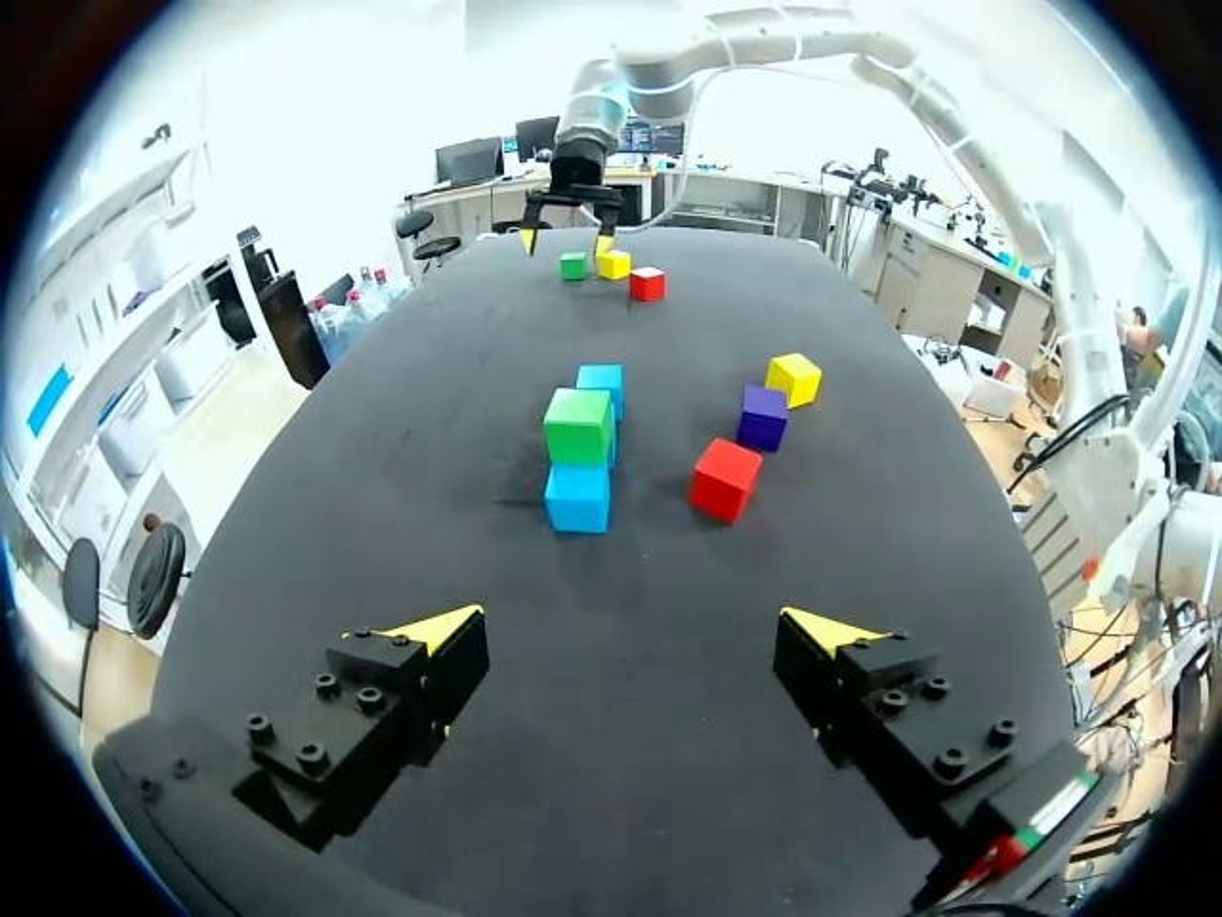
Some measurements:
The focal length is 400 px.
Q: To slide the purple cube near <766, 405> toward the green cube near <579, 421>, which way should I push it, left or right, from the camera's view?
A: left
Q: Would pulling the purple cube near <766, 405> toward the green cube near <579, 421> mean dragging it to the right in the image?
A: no
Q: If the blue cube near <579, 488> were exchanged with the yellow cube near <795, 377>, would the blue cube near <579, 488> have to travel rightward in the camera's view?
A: yes
